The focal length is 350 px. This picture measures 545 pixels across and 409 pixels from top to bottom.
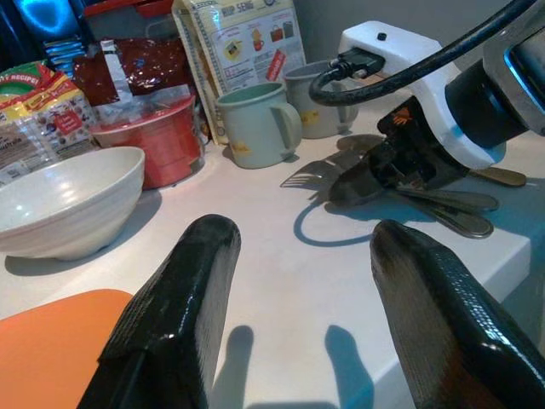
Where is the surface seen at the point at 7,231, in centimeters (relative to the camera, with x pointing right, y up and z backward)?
(-19.2, -1.9, -24.8)

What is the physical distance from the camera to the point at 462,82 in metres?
0.181

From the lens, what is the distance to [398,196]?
0.912 feet

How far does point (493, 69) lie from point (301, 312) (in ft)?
0.522

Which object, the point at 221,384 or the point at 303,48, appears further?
the point at 303,48

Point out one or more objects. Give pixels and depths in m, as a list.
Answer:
- snack packet [38, 102]: 0.418 m

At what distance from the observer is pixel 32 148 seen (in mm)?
409

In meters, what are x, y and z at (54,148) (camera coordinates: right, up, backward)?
(-0.271, 0.068, -0.422)

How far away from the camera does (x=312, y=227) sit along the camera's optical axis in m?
0.274

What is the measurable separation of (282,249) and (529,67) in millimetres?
178

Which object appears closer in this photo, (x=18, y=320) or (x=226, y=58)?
(x=18, y=320)

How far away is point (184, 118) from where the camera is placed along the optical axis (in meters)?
0.400

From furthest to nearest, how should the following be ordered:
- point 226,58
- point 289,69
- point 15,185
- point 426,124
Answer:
point 289,69, point 226,58, point 15,185, point 426,124

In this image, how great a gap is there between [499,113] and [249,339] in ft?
0.573

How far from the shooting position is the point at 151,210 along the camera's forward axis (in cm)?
37.0

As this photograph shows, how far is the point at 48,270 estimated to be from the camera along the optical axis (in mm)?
308

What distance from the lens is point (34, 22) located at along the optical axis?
492 mm

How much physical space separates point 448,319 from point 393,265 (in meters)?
0.026
